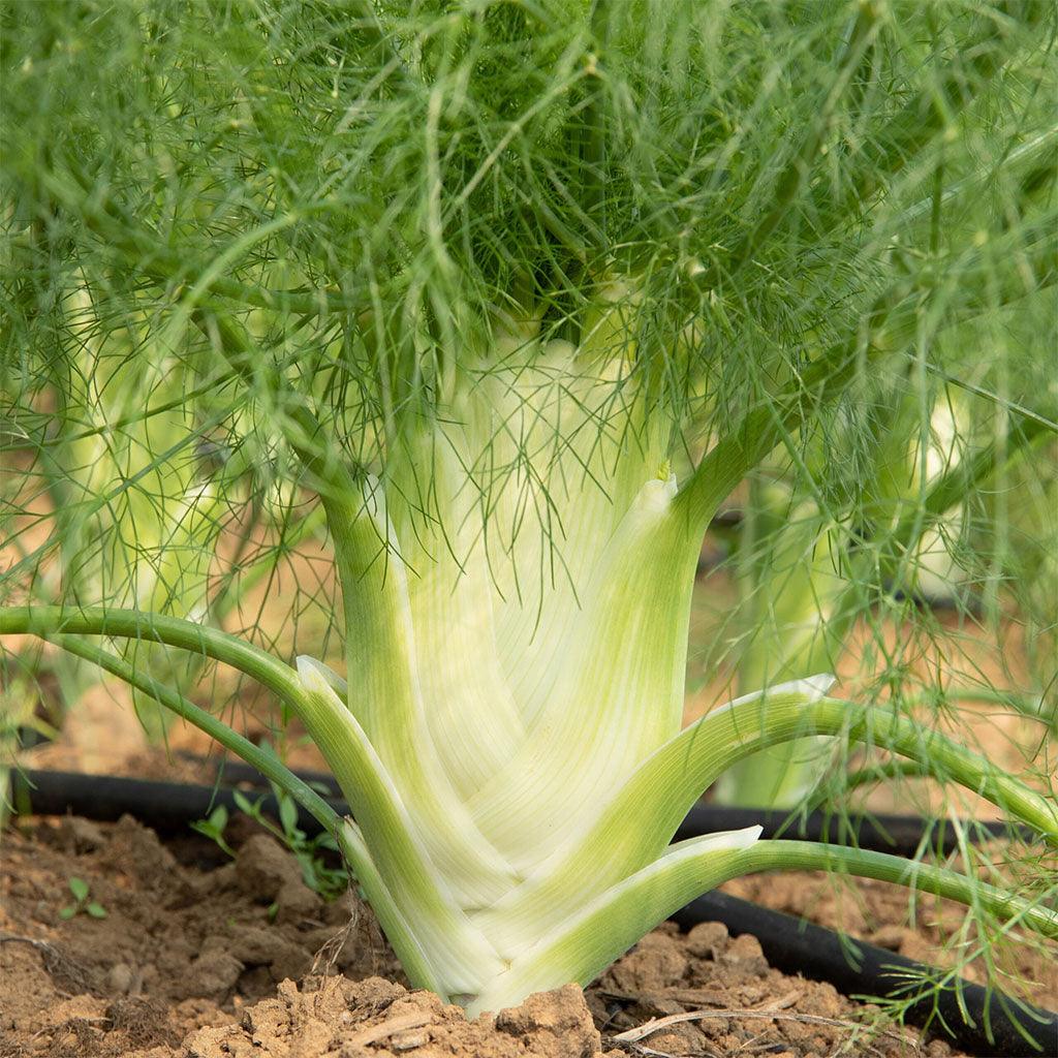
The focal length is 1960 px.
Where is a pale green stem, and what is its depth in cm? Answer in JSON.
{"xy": [298, 794], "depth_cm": 58.2}
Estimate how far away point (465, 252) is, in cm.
52.9
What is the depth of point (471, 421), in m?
0.565
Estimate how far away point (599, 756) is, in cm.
54.6
